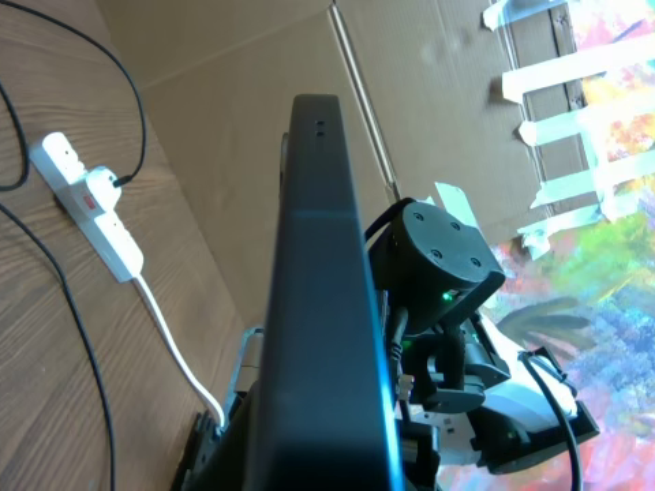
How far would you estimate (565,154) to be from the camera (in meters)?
1.00

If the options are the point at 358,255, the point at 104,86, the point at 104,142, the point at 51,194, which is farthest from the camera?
the point at 104,86

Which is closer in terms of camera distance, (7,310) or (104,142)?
(7,310)

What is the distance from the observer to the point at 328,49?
901 mm

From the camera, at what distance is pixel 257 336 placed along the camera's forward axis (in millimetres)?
1123

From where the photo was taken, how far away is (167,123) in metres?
0.93

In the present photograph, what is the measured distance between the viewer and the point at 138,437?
495mm

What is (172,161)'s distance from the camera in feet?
3.12

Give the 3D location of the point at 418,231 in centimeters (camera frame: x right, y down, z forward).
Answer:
(4.7, -0.8, 24.1)

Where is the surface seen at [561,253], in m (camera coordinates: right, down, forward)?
(0.537, 0.018, 1.072)

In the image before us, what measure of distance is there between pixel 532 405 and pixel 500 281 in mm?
218

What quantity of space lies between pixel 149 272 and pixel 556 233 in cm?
88.7

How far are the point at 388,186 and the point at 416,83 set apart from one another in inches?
8.58

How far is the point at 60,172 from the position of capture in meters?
0.49

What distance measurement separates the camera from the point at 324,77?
0.92 meters

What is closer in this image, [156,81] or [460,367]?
[460,367]

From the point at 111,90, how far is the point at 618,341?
4.192 feet
